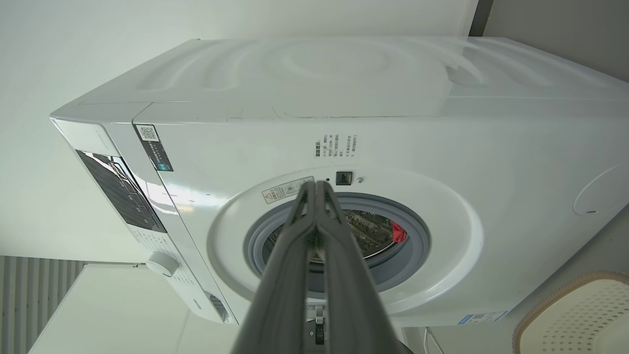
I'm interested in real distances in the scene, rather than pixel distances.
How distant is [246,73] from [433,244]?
1.439ft

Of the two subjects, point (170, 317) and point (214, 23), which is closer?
point (214, 23)

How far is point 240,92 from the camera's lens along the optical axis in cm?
32.5

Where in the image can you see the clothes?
[398, 232]

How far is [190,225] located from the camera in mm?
376

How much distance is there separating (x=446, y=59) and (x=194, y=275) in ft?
2.151

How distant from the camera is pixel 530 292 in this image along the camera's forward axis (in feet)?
1.737

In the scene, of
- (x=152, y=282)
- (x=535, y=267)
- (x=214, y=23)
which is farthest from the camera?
(x=152, y=282)

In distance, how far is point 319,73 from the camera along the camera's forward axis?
387 mm

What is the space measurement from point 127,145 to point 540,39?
842mm

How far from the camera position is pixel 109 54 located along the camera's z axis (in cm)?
75.2

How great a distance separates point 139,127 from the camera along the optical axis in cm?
26.7

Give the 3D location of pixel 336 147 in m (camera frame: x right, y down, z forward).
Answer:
(0.027, -0.032, 0.281)

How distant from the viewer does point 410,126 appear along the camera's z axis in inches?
10.38

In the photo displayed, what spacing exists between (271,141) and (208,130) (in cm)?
6.9

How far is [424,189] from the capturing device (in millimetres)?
348

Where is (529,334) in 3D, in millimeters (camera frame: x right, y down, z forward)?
(398, 293, 419)

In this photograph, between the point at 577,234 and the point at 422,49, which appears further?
the point at 422,49
